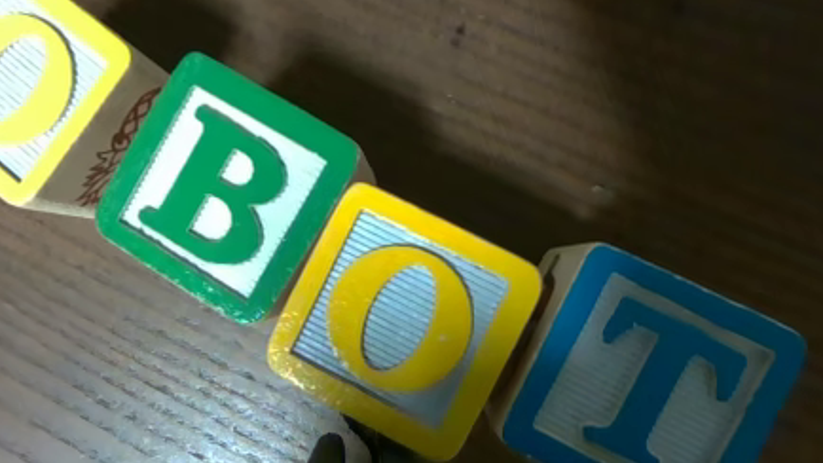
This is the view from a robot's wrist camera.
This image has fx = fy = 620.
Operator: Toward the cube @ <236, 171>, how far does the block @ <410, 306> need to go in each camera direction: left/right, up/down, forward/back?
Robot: 2.4 centimetres to the left, 1.9 centimetres up, 0.3 centimetres forward
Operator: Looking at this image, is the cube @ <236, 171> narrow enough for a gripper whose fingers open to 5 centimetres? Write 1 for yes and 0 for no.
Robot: 1
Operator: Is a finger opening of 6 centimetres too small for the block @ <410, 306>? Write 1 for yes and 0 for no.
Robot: 0
